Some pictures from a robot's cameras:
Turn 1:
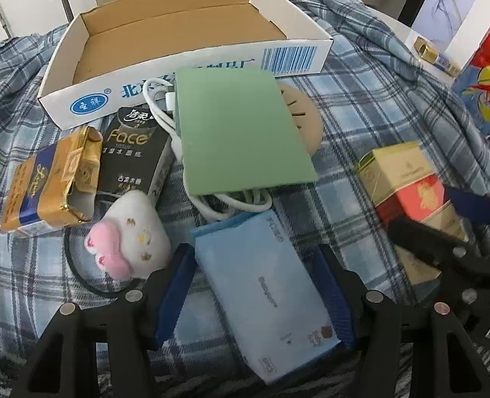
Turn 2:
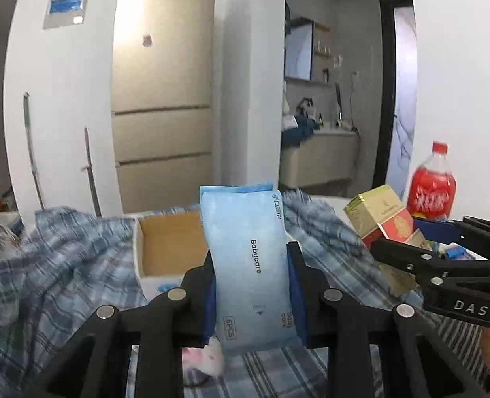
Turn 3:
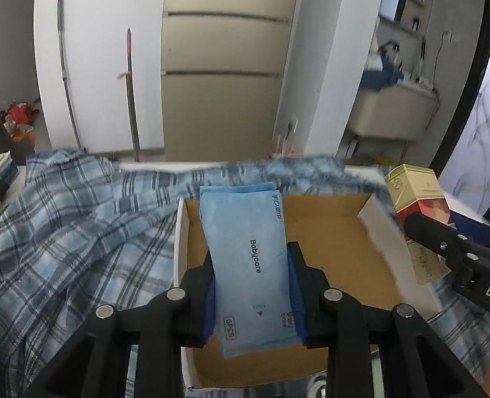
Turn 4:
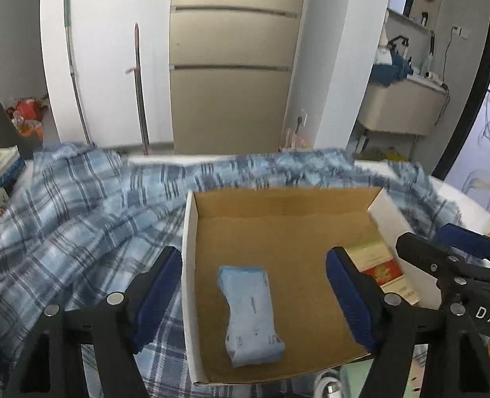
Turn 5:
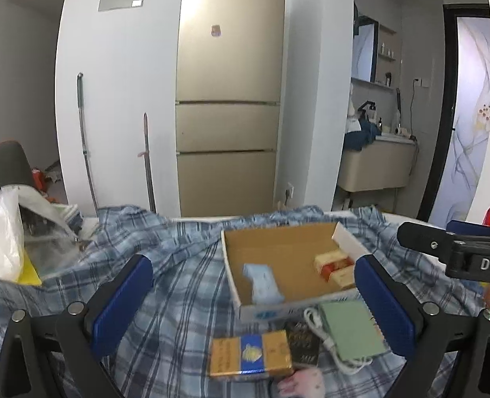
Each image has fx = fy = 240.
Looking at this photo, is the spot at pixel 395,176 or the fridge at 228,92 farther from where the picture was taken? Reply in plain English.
The spot at pixel 395,176, it's more distant.

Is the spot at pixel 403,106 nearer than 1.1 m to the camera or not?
Nope

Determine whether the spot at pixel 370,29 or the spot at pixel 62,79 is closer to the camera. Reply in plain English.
The spot at pixel 62,79.

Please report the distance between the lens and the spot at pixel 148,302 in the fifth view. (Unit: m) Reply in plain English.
That's 0.31 m.

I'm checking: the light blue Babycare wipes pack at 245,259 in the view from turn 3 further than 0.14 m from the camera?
Nope

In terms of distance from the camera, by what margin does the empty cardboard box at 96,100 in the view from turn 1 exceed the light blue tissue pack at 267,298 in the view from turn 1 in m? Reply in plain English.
Close to 0.05 m.

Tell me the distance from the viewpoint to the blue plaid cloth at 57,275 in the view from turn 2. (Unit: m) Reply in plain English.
The blue plaid cloth at 57,275 in the view from turn 2 sits about 0.27 m away.

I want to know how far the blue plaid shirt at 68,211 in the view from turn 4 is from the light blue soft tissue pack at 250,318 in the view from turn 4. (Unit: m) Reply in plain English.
roughly 0.23 m

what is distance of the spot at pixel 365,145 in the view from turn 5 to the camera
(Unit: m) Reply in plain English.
About 1.44 m from the camera.

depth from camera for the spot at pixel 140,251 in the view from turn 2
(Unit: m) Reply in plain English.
I'd estimate 0.36 m.

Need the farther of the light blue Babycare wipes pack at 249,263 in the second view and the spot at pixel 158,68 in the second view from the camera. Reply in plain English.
My answer is the spot at pixel 158,68 in the second view.

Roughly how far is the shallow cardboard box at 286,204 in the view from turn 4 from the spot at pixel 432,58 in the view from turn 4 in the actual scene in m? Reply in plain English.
About 2.10 m, straight-line.

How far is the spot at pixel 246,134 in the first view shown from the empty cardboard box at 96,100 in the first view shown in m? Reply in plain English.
Just about 0.11 m.

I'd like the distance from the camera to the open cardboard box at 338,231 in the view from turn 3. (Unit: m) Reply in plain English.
It's roughly 0.29 m from the lens.

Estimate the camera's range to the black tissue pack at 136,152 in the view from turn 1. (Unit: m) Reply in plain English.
I'd estimate 0.13 m.

